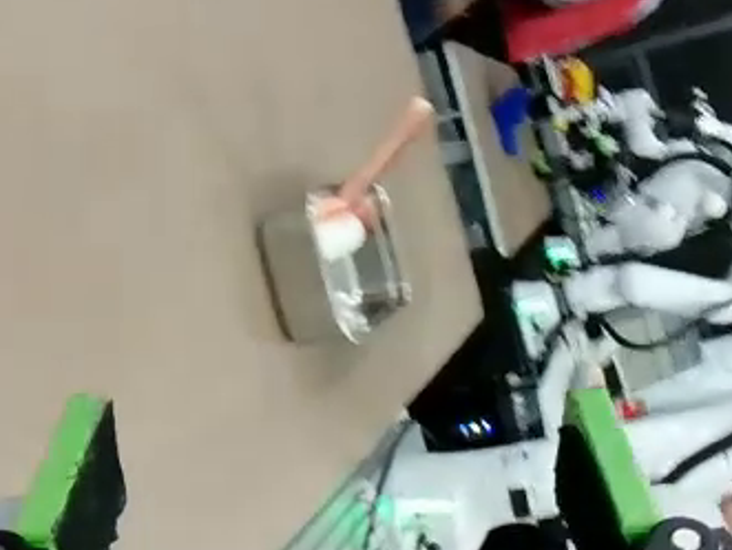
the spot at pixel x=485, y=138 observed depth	2.181 m
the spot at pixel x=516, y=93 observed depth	2.409 m
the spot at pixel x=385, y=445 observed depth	1.169 m
